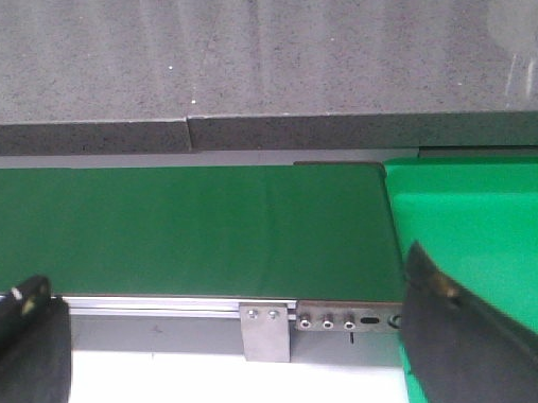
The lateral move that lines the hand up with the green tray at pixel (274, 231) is 3.7 cm to the right.
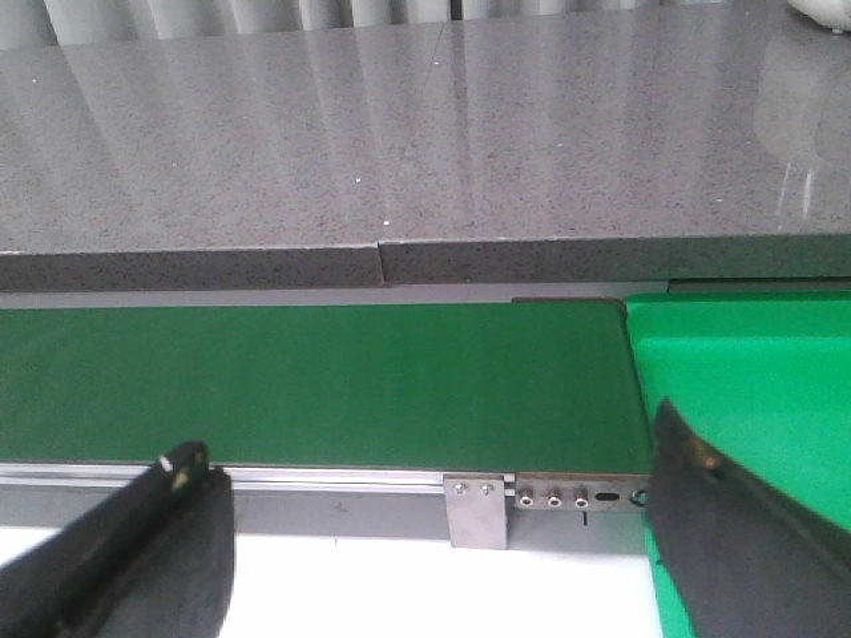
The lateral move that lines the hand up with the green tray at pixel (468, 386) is 2.5 cm to the right.
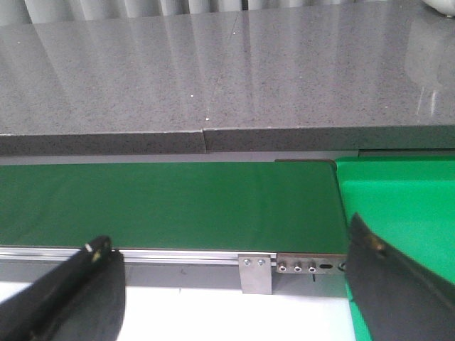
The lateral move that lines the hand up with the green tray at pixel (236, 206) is 0.8 cm to the right.
